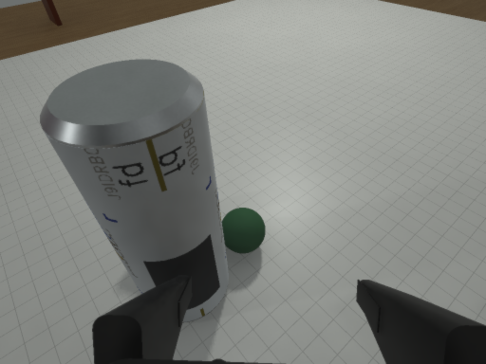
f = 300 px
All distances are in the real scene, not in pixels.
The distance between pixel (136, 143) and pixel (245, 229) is 11.4 cm.
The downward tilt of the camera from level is 44 degrees.
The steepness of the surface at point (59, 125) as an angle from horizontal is 44 degrees.
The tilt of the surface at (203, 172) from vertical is 0 degrees.
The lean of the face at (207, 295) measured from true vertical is 0 degrees.
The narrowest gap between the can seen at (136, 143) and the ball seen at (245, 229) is 0.4 cm.
